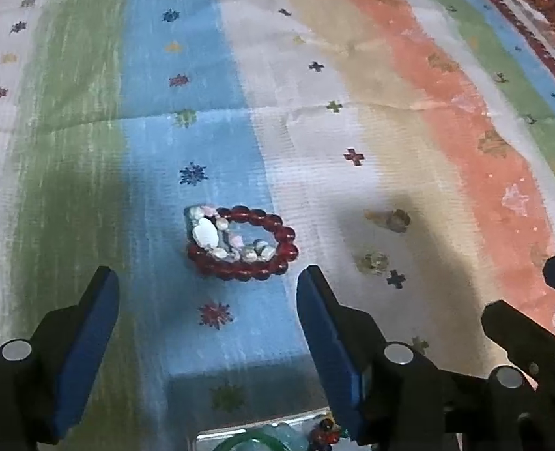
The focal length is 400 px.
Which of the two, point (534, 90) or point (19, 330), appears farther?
point (534, 90)

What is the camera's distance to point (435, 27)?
51.8cm

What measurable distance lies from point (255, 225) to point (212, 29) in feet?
0.820

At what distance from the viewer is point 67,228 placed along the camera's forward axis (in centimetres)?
26.4

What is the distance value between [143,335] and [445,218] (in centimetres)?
26.9

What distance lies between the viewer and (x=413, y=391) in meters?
0.075

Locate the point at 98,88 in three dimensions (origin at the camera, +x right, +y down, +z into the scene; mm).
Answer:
(-168, -129, 335)

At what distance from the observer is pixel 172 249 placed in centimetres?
27.8

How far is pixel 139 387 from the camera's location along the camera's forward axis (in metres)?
0.225

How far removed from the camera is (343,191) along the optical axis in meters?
0.332

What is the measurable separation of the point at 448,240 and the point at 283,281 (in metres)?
0.156

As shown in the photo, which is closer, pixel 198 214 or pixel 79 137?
pixel 198 214

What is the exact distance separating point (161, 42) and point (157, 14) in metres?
0.057

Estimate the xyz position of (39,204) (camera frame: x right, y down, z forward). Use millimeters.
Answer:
(-180, -12, 266)

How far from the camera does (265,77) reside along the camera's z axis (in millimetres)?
379

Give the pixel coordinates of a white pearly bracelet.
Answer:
(216, 232)

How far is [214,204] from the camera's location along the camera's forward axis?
0.993 ft

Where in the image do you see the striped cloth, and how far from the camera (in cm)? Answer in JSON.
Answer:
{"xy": [81, 113], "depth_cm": 31.7}

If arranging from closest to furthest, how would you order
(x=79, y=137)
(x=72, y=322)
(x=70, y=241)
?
(x=72, y=322) → (x=70, y=241) → (x=79, y=137)
